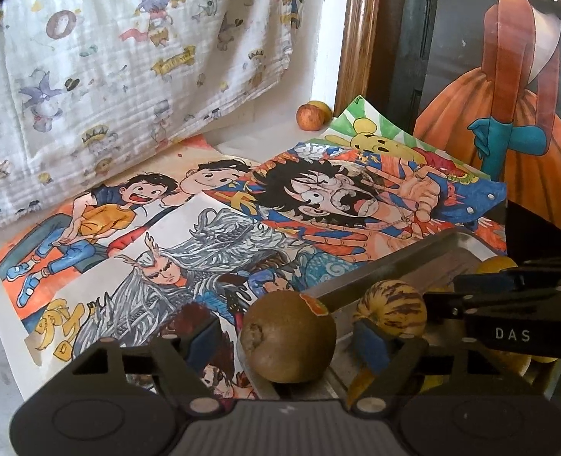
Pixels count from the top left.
> What's the z-distance of the surface at 352,329 from the camera? Answer in a sentence.
I'd say 20.0 cm.
> Which of the surface at 279,56 and the surface at 225,372 is the camera farther from? Answer in a sentence.
The surface at 279,56 is farther.
> Tell me which of the surface at 514,147 and the surface at 191,291 sits nearer to the lens. Answer in a sentence.
The surface at 191,291 is nearer.
> From this vantage point, how far off is the surface at 75,184? Tell me briefly.
28.6 cm from the camera.
> depth of the surface at 91,236
Tell me briefly.
26.6 cm, roughly.
> In the actual world, the surface at 75,184 is how far from the surface at 352,329? Answer in a sentence.
It's about 34.8 cm.
